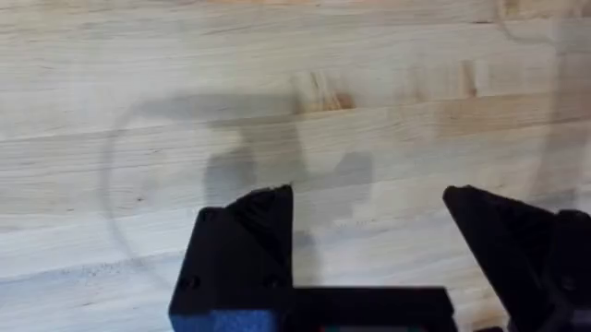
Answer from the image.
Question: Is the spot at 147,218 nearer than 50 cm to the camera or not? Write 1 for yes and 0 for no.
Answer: 1

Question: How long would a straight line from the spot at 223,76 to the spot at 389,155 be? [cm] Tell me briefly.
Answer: Somewhere around 21.5 cm.

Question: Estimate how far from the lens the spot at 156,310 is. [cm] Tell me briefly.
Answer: Its depth is about 37.6 cm.

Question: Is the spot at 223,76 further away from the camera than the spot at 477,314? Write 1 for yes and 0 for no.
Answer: 0

